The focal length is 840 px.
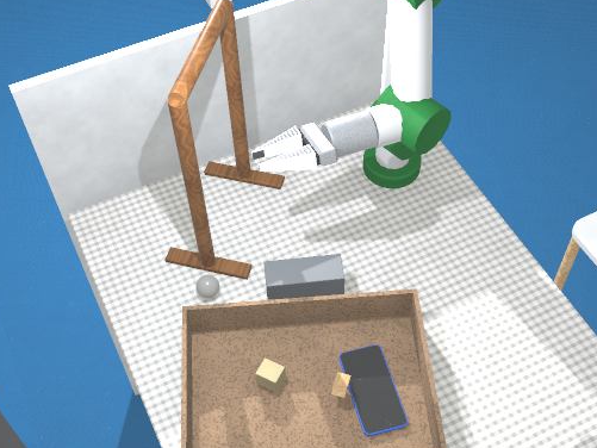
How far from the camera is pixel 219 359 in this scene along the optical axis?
56.48 inches

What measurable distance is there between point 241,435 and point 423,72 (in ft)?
2.14

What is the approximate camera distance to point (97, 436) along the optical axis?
226.2cm

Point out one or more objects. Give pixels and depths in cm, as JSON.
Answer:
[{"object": "block", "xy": [271, 374], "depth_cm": 137.6}, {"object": "ball", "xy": [207, 286], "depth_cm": 148.3}, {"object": "phone", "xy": [373, 391], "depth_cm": 138.2}]

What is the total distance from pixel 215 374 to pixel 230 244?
10.82 inches

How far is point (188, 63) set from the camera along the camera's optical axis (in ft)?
4.10

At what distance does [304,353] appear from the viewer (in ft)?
4.72

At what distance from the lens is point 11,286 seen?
2.57 metres

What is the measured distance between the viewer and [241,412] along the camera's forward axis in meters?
1.37

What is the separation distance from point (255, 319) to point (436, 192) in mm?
460

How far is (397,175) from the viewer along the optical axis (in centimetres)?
163.4

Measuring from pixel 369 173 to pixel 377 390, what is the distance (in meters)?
0.46

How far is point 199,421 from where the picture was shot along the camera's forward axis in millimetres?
1366

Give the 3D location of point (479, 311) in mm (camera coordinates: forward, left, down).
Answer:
(1484, -321, 155)

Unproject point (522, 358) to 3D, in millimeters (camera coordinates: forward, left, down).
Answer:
(1426, -382, 229)
